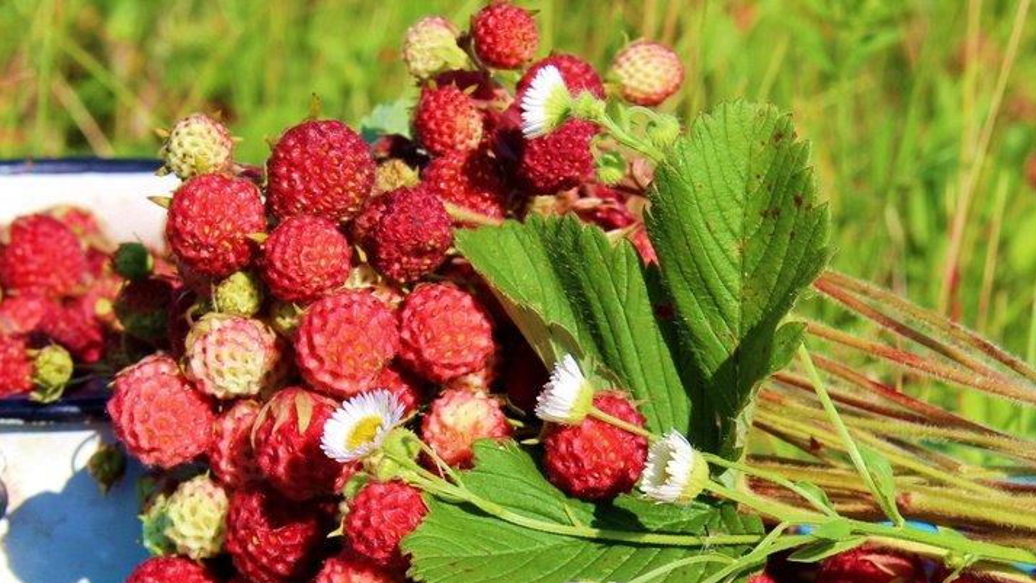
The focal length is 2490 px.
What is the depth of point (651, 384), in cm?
32.6
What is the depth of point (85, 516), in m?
0.384
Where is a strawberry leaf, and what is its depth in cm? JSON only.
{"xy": [734, 256], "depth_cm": 31.2}
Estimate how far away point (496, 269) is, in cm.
31.9
